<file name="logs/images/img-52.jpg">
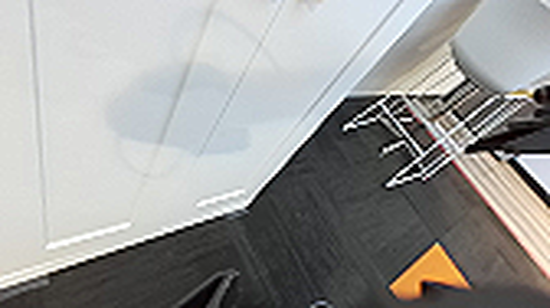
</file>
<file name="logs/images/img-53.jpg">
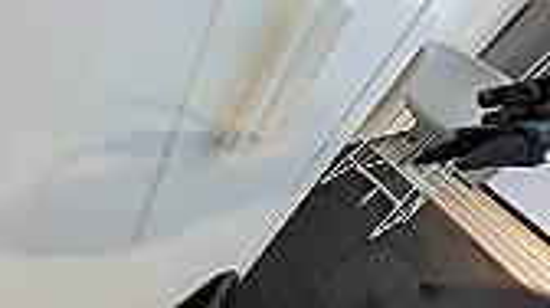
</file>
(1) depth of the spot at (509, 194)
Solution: Around 3314 millimeters.
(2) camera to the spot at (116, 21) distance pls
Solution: Its depth is about 223 millimeters.
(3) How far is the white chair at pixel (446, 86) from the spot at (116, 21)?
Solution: It's about 1752 millimeters.
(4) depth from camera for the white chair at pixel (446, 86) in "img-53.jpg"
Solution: About 1579 millimeters from the camera.
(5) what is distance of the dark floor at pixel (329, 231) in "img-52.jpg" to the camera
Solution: The dark floor at pixel (329, 231) in "img-52.jpg" sits about 1450 millimeters away.
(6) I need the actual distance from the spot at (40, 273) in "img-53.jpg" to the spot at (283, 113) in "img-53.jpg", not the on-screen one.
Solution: roughly 373 millimeters
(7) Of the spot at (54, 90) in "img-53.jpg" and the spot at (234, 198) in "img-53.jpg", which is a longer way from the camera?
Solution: My answer is the spot at (234, 198) in "img-53.jpg".
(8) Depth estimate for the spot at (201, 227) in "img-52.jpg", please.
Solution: The spot at (201, 227) in "img-52.jpg" sits about 1132 millimeters away.
